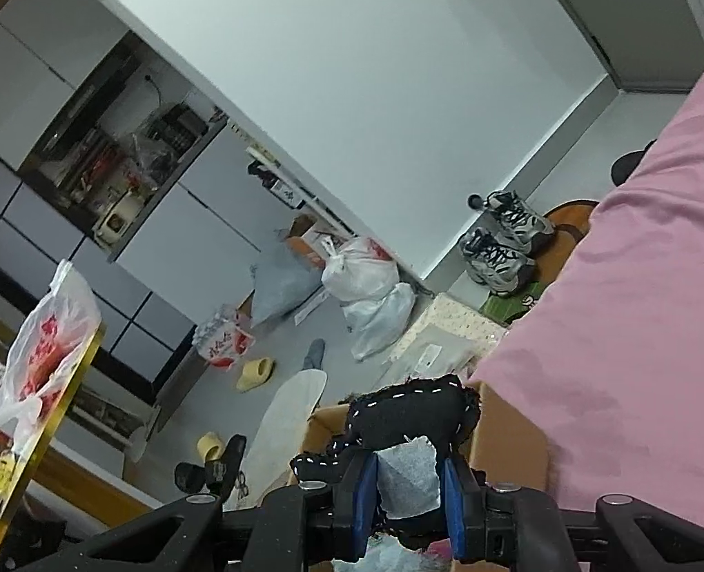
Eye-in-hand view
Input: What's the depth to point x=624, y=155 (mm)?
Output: It's roughly 1053 mm from the lens.
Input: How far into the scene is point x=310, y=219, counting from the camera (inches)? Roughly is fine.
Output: Roughly 68 in from the viewpoint.
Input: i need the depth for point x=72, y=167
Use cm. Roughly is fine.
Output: The camera is 231 cm from point x=72, y=167.
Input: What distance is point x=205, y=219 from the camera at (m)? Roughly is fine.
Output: About 2.21 m.
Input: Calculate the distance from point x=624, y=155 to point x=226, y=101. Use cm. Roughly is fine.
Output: The distance is about 92 cm.
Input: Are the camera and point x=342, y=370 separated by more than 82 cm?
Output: Yep.
